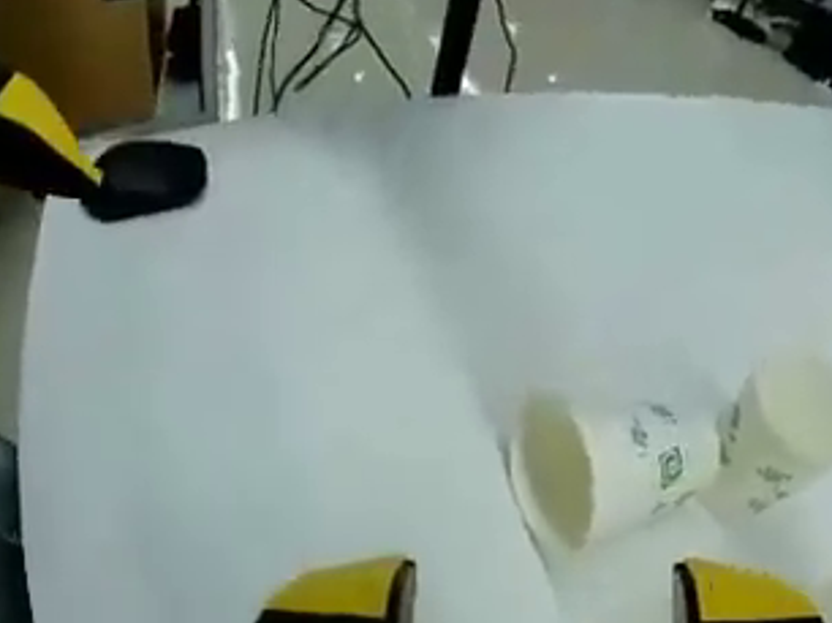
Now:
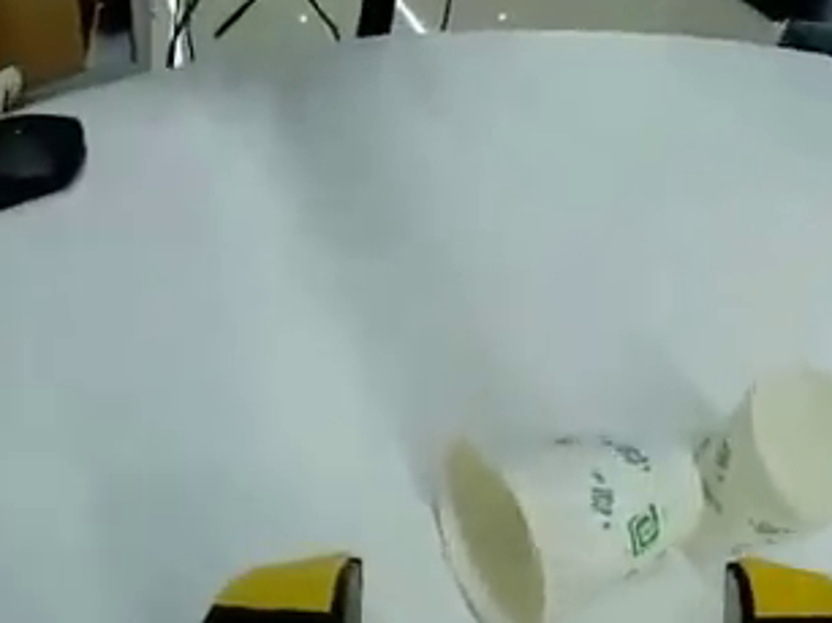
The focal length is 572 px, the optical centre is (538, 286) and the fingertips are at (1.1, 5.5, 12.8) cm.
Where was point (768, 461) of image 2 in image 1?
[771, 416]
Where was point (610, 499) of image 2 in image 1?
[645, 437]
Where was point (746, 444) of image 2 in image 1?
[752, 407]
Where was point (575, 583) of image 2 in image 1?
[614, 503]
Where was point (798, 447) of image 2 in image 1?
[797, 405]
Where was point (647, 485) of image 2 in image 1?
[674, 435]
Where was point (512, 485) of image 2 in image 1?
[574, 410]
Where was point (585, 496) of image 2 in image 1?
[627, 432]
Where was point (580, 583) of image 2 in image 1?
[619, 503]
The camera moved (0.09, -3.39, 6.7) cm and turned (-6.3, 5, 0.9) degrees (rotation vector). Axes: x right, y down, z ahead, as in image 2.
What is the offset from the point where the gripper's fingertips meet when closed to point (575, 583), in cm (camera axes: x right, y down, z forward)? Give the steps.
Match in image 1: (614, 503)
Lens distortion: too large to triangulate
Depth by eye ≈ 16.2 cm
Right of the camera ≈ 1.1 cm
Down from the camera ≈ 9.3 cm
From the fingertips = (right, down, depth) - fingertips = (1.1, 9.3, 16.2) - (1.1, 5.5, 12.8) = (0.0, 3.8, 3.4) cm
Between the fingers? no
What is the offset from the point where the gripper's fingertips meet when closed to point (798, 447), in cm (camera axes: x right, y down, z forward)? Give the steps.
Match in image 1: (797, 405)
Lens distortion: noticeable, but triangulation still works here
Corrected for the turn = (797, 405) rotated by (6.3, -5, -0.9) degrees = (737, 334)
Disparity in y = 334 - 447 = -113 px
Pixels from centre = 334 - 286 = 48 px
Depth = (focal length · move down - pixels from centre · move ahead) / disparity = (572 · (-3.39) - 48 · 6.7) / (-113) = (-1939.08 - 321.6) / (-113) = -2260.68 / (-113) = 20.0 cm
Right of the camera ≈ 10.1 cm
Down from the camera ≈ 6.3 cm
From the fingertips = (right, down, depth) - fingertips = (10.1, 6.3, 20.0) - (1.1, 5.5, 12.8) = (9.0, 0.8, 7.2) cm
Between the fingers? no
